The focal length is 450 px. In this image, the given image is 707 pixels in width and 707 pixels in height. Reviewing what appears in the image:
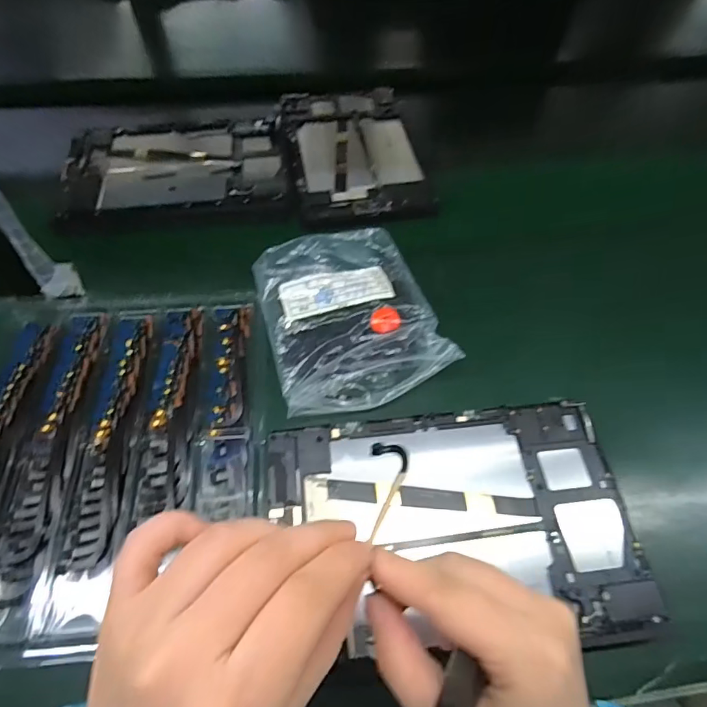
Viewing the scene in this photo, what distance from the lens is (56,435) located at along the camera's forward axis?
33.7 centimetres

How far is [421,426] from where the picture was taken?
0.33m

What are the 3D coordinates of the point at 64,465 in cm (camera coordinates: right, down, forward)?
(-20.9, 8.1, 32.5)

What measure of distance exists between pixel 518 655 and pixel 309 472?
0.18 metres

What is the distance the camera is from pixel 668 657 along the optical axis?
0.28m

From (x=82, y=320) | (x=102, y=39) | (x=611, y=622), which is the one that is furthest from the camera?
(x=102, y=39)

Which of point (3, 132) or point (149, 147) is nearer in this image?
point (149, 147)

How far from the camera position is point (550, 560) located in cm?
29.3

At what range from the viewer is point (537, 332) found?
621 millimetres

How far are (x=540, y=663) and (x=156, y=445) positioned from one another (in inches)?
11.18

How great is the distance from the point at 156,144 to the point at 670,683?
0.64 metres

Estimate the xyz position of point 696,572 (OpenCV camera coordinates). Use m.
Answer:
(0.233, 0.149, 0.306)

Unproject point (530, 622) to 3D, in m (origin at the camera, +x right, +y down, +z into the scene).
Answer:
(0.062, 0.094, 0.157)

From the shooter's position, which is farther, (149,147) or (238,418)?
(149,147)

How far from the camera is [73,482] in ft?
1.05

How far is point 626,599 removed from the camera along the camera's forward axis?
276 mm

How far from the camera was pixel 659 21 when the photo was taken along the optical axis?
1.29 meters

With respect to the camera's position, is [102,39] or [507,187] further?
[102,39]

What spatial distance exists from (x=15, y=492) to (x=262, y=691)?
0.28 meters

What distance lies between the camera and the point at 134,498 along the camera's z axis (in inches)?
12.44

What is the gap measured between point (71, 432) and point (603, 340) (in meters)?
0.57

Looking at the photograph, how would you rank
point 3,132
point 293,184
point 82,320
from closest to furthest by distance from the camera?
point 82,320 → point 293,184 → point 3,132

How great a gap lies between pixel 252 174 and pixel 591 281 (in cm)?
44.1
